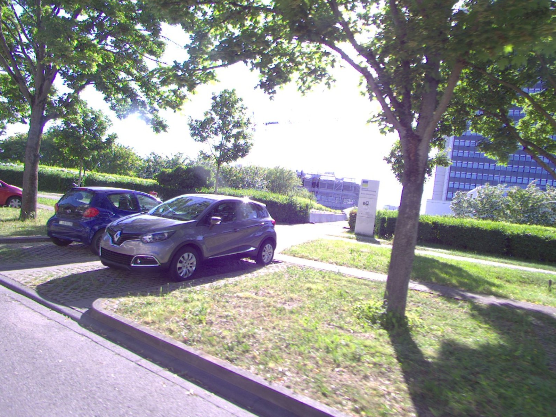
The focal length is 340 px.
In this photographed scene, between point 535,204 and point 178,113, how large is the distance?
3826 centimetres

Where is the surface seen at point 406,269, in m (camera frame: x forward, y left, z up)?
(4.85, -1.85, -0.84)

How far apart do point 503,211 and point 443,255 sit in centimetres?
2514

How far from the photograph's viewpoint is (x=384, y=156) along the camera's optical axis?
15191 millimetres

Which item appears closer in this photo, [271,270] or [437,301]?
[437,301]

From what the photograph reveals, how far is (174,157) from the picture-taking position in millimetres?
46309

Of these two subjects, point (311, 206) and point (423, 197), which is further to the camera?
point (311, 206)

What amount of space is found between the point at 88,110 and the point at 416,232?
2588 cm

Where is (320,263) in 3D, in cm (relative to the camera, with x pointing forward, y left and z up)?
(900, -112, -140)

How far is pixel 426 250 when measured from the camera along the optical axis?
1558 cm

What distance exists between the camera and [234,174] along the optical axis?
42205 mm

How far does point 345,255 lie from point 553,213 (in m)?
33.4

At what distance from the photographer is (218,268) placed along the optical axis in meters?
7.65

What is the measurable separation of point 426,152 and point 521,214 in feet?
113

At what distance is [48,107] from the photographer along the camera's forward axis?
1130 centimetres

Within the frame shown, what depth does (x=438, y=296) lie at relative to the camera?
6.57m

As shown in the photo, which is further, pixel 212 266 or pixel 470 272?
pixel 470 272

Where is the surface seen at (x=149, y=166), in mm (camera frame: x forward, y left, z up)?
(45704, 16851, 5225)

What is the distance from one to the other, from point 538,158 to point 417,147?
7.14 m

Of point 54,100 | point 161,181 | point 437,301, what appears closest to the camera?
point 437,301

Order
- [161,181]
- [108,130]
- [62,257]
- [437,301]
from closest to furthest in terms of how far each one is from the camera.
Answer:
[437,301] < [62,257] < [108,130] < [161,181]

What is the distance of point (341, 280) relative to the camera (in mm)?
7051

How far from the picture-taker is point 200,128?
18455 millimetres
